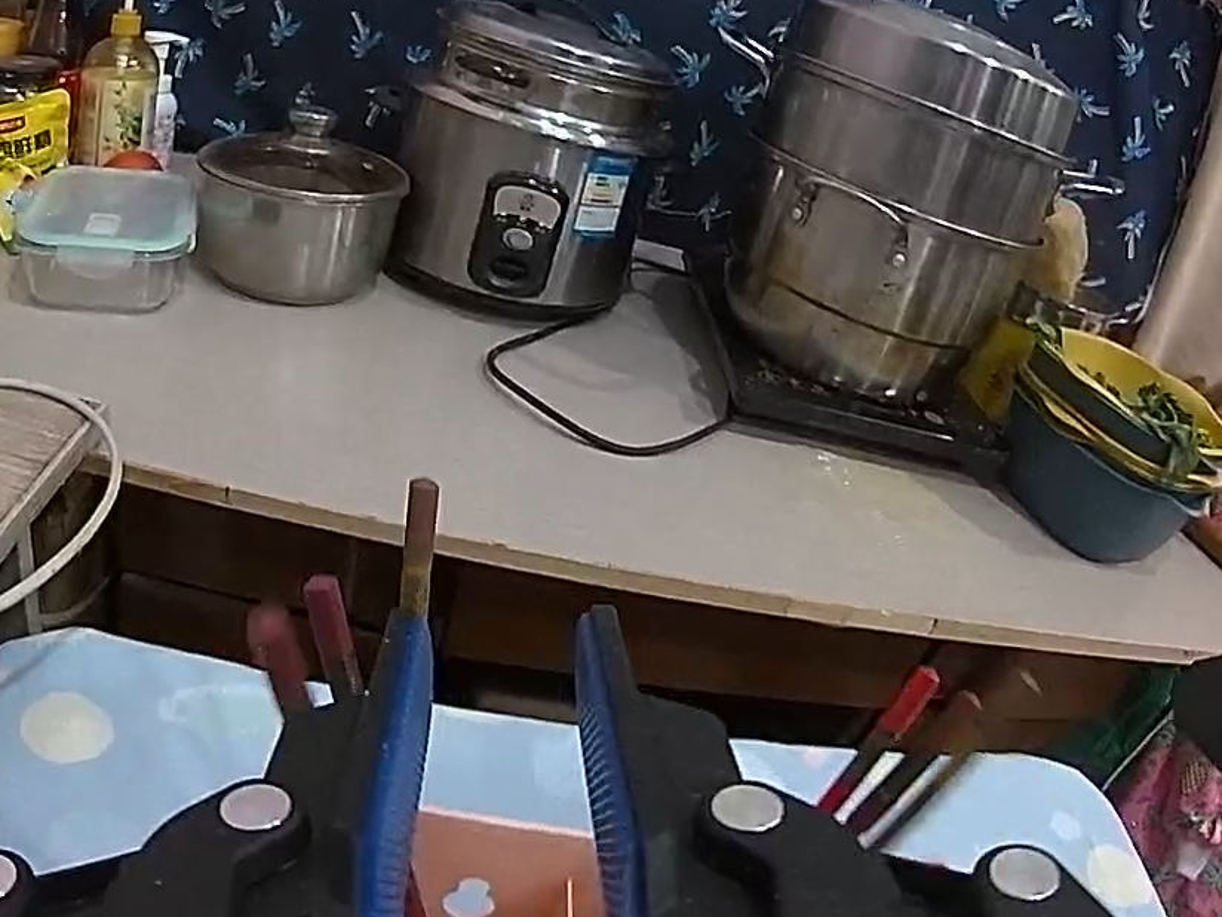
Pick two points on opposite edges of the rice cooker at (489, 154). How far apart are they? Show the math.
Physical size ~ 22.7 cm
Opposite edges: (402, 138), (650, 184)
Size in pixels = sqrt((650 - 402)**2 + (184 - 138)**2) = 252 px
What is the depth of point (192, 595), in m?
0.696
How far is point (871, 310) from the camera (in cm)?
70.2
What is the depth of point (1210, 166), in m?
0.832
